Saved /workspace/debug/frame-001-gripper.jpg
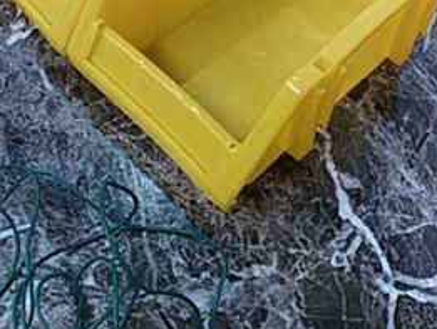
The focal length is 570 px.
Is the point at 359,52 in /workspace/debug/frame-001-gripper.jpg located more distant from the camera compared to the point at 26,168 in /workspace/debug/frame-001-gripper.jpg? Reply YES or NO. NO
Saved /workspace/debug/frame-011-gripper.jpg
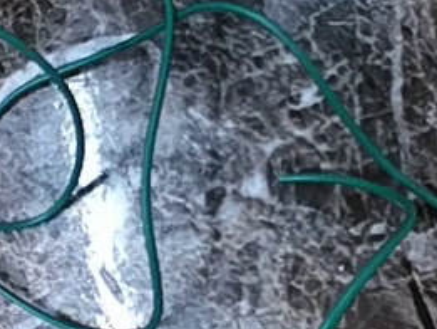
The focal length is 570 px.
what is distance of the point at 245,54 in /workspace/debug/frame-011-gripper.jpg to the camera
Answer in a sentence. That's 4.6 inches.
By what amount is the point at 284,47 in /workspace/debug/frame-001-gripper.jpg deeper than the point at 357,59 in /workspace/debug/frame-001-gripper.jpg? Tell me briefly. Around 2.7 inches deeper.
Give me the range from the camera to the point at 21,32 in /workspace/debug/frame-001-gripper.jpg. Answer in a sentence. The depth is 13.1 inches.
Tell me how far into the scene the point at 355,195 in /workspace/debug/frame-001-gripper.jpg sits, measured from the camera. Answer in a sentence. It's 11.1 inches away.
